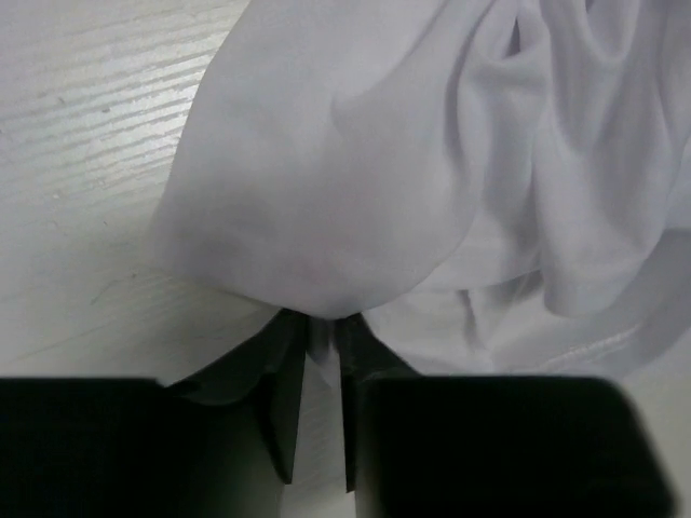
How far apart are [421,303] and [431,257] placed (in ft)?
0.059

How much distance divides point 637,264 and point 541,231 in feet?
0.110

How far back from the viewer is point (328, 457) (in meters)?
0.167

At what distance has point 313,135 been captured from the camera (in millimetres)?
128

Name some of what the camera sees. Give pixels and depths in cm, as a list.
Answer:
- white t-shirt [356, 162]: 13.0 cm

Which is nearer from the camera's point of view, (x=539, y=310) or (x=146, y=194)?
(x=146, y=194)

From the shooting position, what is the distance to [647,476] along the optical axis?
0.030 meters

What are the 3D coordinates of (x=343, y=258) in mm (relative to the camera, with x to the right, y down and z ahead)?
(2, -1, 134)

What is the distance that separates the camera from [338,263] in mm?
134

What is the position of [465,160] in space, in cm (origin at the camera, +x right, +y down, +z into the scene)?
(4.0, -3.2, 13.2)

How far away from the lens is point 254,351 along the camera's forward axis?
96 millimetres

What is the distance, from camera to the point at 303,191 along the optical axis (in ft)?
0.427

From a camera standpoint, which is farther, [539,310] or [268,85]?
[539,310]

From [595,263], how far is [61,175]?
168 millimetres

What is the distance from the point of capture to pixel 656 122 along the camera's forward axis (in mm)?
131

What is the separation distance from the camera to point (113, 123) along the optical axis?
124 mm
